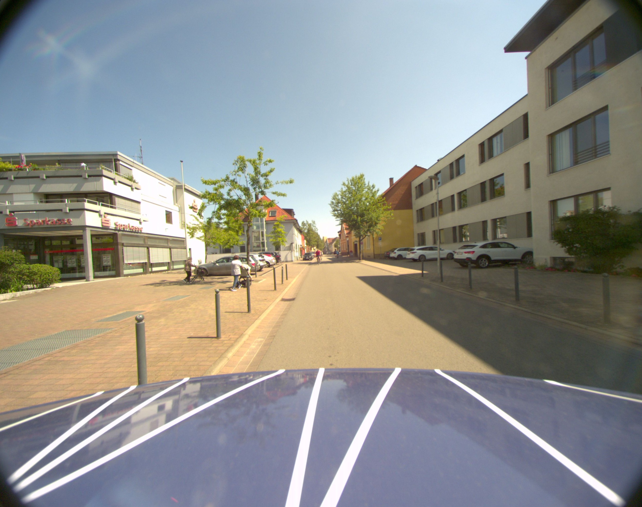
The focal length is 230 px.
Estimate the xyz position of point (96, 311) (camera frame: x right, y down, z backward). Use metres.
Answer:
(-7.14, 1.76, -7.13)

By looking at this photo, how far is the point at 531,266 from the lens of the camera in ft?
37.5

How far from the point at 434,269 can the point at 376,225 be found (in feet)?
52.3

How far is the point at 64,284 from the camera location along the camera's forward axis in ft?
46.6

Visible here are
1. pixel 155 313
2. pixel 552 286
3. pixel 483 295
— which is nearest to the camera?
pixel 155 313

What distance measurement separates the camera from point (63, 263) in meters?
16.3

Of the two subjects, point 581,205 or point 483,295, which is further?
point 581,205

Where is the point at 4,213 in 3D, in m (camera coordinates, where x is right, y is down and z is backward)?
(-18.83, -2.51, -13.37)

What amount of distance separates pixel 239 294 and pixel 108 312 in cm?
397

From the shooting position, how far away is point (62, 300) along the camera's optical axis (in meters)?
9.32

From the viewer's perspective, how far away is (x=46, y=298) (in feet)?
33.4

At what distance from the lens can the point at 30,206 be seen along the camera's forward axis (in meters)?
15.4

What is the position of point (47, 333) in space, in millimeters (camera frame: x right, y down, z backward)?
(-6292, 1767, -5164)

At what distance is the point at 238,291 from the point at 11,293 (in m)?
10.5

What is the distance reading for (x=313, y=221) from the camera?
1772 inches

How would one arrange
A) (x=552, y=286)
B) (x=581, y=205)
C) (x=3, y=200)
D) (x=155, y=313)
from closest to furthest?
(x=155, y=313) < (x=552, y=286) < (x=581, y=205) < (x=3, y=200)

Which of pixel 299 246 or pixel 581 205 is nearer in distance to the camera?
pixel 581 205

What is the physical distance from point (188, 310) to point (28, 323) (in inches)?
150

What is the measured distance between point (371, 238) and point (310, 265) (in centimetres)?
1213

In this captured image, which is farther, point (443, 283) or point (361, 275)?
point (361, 275)

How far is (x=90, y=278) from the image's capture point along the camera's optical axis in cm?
1401

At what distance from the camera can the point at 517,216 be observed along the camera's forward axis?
15.9 m

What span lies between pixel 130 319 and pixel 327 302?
5543 mm
